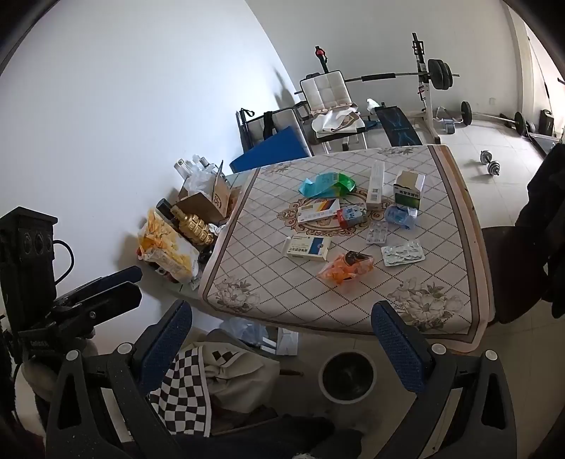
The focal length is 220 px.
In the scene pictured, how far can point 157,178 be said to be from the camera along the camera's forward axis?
838 millimetres

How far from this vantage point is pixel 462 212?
0.466 metres

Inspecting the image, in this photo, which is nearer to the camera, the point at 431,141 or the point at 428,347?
the point at 428,347

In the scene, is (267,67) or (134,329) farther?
(267,67)

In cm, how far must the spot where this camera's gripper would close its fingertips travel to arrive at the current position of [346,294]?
41.8

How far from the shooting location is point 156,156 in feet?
2.701

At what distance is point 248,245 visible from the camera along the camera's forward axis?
0.743 meters

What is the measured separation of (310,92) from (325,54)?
55.1 cm

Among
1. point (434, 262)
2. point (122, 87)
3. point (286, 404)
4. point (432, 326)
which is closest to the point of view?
point (432, 326)

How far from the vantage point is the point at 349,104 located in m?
1.541

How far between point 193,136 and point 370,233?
0.977m

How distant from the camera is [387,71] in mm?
1525

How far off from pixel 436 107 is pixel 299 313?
2.668 metres

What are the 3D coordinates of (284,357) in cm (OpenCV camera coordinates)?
(2.1, 68.7, 115.8)

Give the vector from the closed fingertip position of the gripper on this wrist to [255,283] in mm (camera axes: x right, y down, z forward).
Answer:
(-75, 92, 508)

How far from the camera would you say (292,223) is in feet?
2.355

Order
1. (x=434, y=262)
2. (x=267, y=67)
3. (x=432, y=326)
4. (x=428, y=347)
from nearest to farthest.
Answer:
(x=428, y=347)
(x=432, y=326)
(x=434, y=262)
(x=267, y=67)

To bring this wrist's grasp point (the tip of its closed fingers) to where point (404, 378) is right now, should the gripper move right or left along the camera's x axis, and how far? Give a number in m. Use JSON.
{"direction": "right", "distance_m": 0.053}

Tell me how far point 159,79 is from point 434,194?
4.222 feet

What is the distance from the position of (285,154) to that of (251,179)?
0.375 m

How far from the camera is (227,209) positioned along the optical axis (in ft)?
2.926

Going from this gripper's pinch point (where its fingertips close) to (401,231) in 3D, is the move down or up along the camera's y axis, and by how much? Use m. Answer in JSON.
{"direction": "up", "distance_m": 0.060}

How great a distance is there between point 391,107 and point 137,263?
2482 millimetres

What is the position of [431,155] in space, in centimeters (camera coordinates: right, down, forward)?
(55.4, -30.9, 62.0)

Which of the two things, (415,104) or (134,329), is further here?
(415,104)

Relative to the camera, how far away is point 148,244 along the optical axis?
0.610 m

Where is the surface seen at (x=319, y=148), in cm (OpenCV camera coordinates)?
(34.8, -81.9, 182.8)
